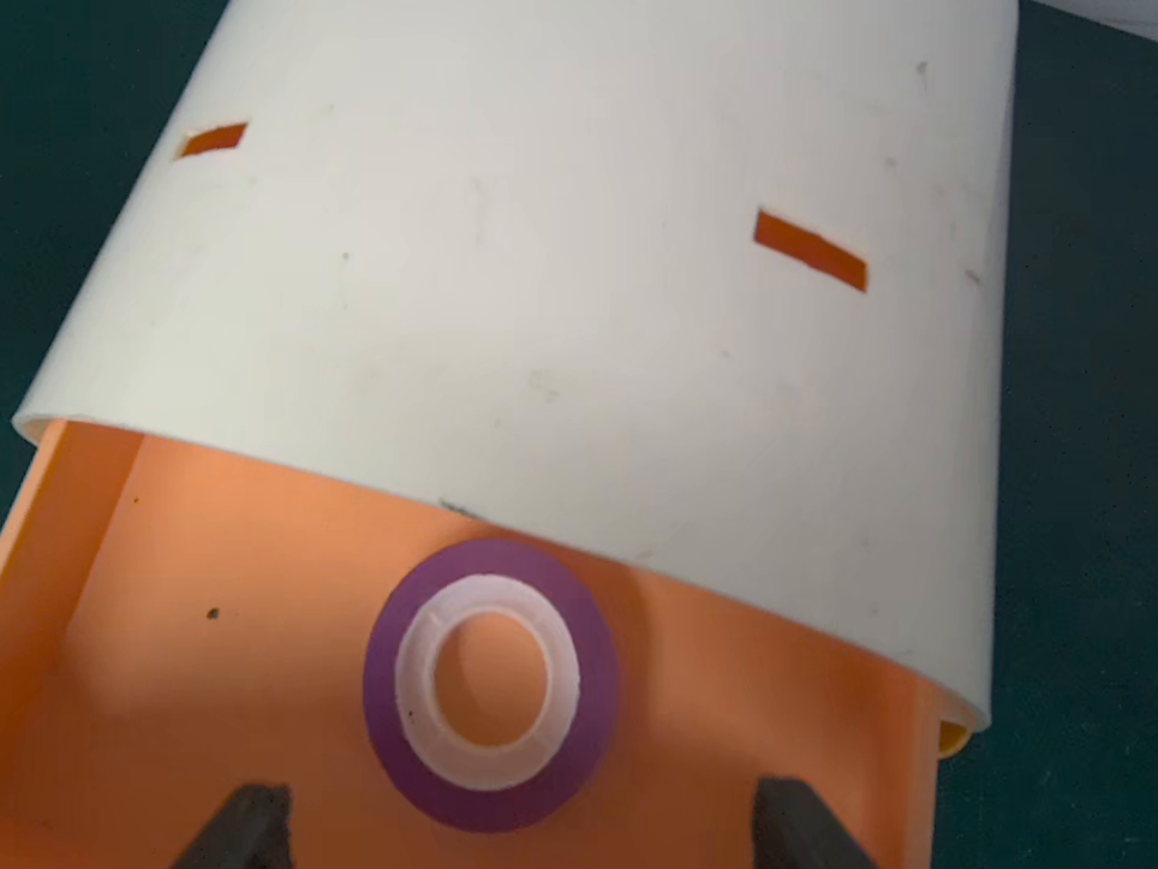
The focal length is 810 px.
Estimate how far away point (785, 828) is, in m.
0.09
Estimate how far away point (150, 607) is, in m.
0.19
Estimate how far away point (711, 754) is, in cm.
17.1
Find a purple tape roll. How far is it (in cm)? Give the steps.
Location: (488, 573)
Endpoints: (364, 685), (619, 685)
Span in the image = 619 - 364 = 255 px
True span ≈ 5.4 cm
Distance from the camera = focal length × true span / span in the image = 810 × 5.4 / 255 = 17.2 cm
